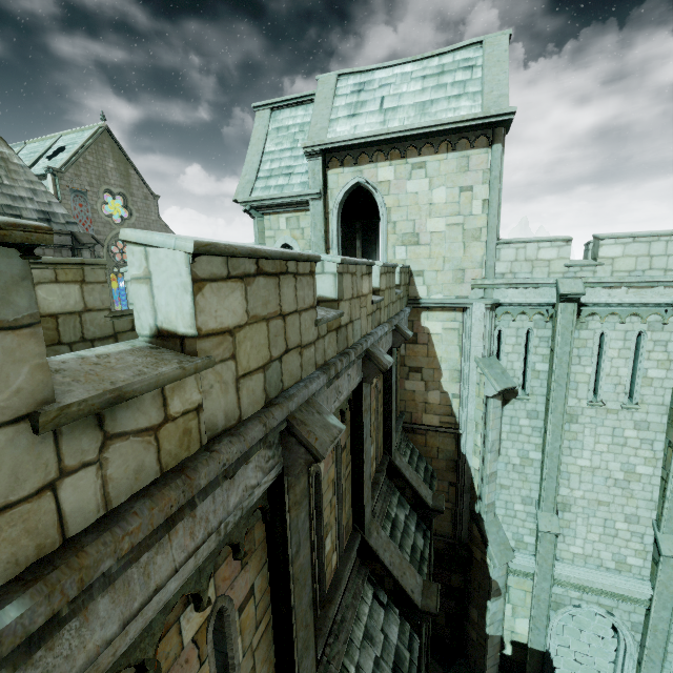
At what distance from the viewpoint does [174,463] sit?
2.19 m

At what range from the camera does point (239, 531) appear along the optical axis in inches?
126

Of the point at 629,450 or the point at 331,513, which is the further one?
the point at 629,450

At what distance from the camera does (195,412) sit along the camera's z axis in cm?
236

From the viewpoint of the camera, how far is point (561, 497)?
11984 millimetres

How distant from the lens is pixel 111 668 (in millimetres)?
2004

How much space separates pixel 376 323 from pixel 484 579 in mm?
11598

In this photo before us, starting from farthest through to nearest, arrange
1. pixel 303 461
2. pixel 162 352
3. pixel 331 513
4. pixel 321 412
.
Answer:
pixel 331 513 > pixel 321 412 > pixel 303 461 > pixel 162 352

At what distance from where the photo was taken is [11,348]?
137 centimetres

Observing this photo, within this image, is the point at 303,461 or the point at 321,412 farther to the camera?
the point at 321,412

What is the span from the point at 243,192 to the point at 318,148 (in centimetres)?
361

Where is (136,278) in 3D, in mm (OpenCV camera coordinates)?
(-1446, -421, 2430)

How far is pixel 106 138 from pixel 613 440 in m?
47.8

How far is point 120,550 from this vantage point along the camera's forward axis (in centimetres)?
166

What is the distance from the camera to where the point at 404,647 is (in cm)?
681

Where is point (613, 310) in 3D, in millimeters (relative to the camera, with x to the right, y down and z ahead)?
(8781, -816, 10664)

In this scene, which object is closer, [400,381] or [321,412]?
[321,412]

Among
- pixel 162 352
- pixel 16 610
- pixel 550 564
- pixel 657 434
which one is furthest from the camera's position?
pixel 550 564

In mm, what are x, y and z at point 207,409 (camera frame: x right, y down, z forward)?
(-944, 536, 2467)

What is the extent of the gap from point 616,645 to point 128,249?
767 inches

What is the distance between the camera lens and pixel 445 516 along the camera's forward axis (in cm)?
1363

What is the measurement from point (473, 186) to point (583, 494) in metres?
11.3

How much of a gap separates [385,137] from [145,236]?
11.1m
